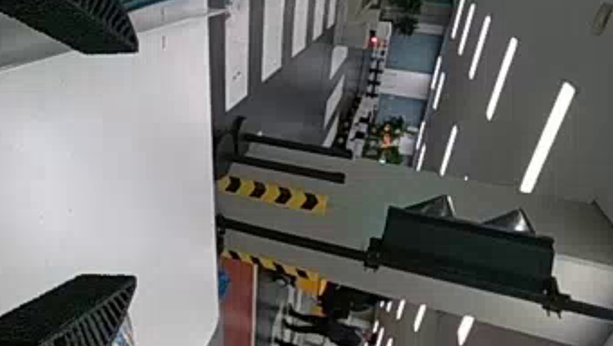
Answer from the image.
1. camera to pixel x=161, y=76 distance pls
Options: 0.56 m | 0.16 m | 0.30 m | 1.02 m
0.56 m
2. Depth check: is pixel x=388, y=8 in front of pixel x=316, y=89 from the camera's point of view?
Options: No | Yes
No
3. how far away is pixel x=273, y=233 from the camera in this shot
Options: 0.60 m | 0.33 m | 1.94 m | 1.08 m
1.94 m
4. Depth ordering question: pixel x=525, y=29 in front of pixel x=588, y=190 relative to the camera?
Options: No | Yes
No
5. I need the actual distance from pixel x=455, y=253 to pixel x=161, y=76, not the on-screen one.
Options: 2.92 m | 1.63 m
1.63 m
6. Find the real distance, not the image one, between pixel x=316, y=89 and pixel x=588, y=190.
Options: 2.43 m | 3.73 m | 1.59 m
3.73 m
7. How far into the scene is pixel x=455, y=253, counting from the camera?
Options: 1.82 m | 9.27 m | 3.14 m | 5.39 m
1.82 m
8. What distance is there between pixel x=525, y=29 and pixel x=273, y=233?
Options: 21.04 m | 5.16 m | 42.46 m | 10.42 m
5.16 m
